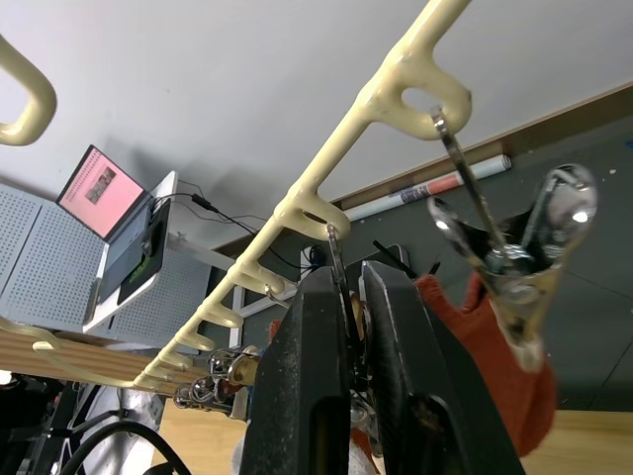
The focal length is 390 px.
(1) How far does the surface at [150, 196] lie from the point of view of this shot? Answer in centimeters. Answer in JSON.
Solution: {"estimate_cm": 121.7}
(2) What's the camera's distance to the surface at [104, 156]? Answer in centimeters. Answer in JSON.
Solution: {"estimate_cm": 118.4}
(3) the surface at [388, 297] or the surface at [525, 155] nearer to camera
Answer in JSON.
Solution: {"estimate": "surface at [388, 297]"}
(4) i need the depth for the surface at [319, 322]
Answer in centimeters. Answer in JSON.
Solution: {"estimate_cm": 7.2}
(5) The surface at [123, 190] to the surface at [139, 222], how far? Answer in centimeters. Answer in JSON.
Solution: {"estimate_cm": 12.4}
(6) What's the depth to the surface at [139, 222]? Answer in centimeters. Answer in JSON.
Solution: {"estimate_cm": 120.9}
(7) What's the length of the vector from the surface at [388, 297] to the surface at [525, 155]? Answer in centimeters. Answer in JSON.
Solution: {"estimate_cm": 121.1}
